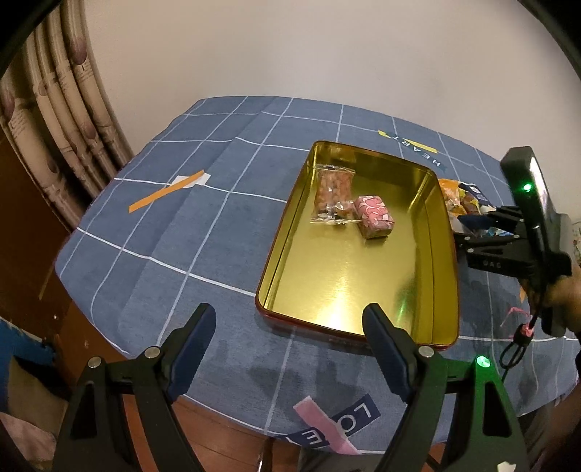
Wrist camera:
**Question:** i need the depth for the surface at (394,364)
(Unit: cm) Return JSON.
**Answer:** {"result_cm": 7}

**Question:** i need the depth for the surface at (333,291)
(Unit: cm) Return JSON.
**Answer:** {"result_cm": 22}

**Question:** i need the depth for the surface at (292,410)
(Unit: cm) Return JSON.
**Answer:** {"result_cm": 16}

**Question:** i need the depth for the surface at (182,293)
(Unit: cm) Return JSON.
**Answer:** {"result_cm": 22}

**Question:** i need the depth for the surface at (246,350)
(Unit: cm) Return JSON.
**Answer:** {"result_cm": 19}

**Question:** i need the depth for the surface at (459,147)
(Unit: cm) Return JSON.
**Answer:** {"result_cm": 39}

